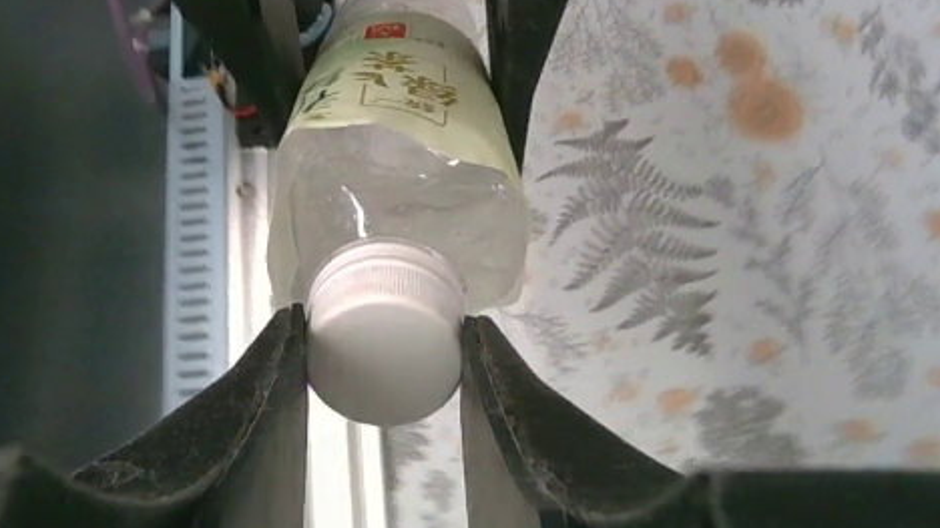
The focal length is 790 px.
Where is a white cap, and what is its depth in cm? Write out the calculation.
Pixel: (388, 300)
Endpoints: (386, 241), (386, 426)
Apparent size = 426 − 241 = 185 px
Physical size ≈ 3.4 cm
Depth = focal length × physical size / apparent size = 790 × 3.4 / 185 = 14.5 cm
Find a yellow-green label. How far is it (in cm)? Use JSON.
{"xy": [406, 75], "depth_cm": 19.8}
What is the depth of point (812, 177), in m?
0.48
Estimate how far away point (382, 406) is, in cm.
14.4
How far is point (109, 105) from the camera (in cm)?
55.4
